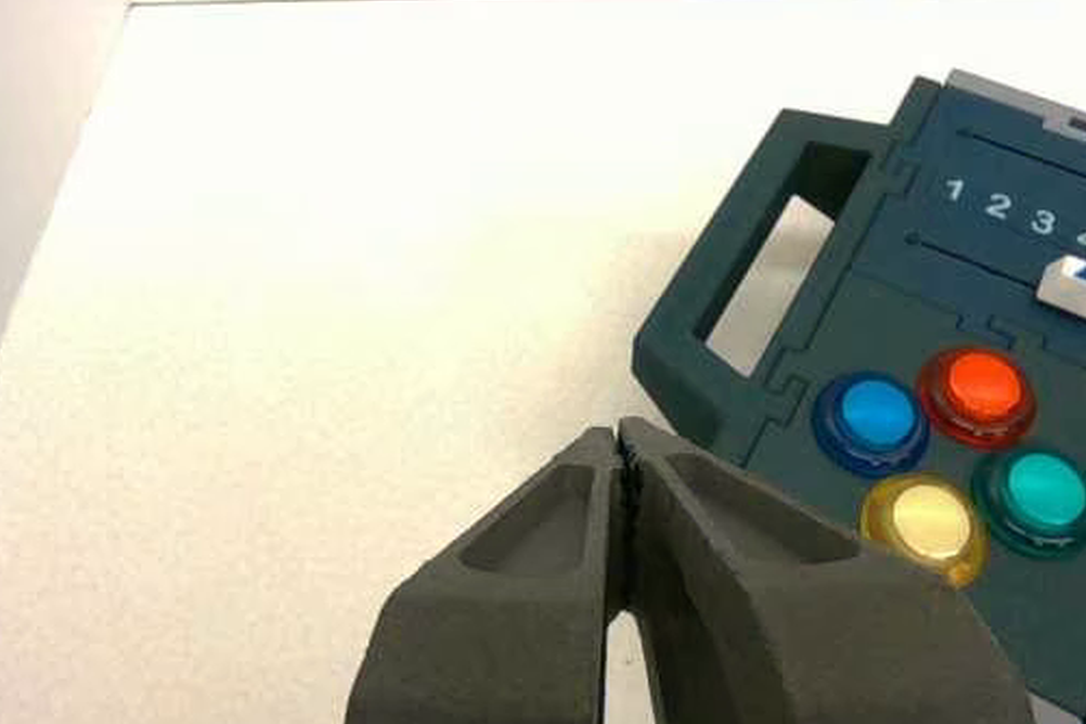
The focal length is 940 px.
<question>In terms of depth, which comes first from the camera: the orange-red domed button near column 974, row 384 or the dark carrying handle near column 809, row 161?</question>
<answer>the orange-red domed button</answer>
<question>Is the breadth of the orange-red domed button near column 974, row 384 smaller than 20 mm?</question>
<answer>no</answer>
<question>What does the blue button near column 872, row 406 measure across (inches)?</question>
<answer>0.8 in</answer>
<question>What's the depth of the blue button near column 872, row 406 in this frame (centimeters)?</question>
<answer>26.9 cm</answer>
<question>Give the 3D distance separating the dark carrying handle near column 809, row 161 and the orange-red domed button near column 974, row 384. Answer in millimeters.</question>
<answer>109 mm</answer>
